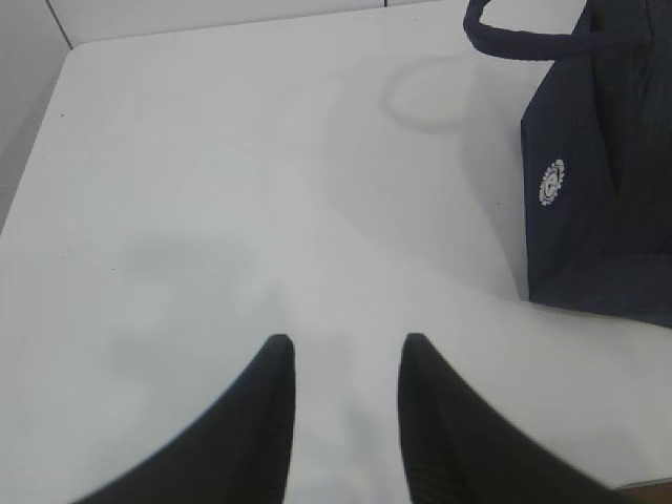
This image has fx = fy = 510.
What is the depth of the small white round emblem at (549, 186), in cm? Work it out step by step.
Physical span ≈ 3.4 cm
Opposite edges: (543, 206), (559, 159)
Apparent span = √((559 − 543)² + (206 − 159)²) = 50 px
Depth = focal length × physical span ÷ apparent span = 510 × 3.4 ÷ 50 = 34.7 cm
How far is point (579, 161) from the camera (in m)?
0.33
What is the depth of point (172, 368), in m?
0.38
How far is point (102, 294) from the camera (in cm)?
42.1
